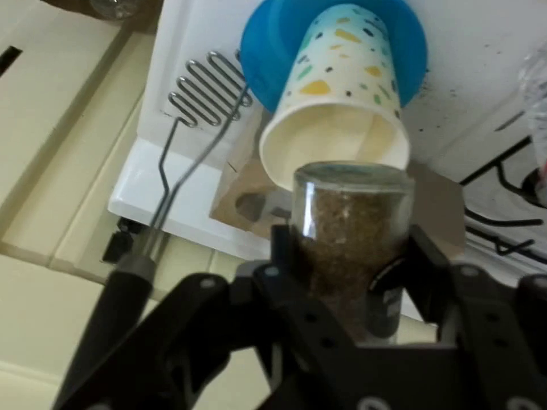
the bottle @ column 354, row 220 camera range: 14 centimetres
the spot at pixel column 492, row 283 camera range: 12 centimetres
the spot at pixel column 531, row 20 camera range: 27 centimetres
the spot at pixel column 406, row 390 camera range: 8 centimetres
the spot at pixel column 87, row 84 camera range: 55 centimetres
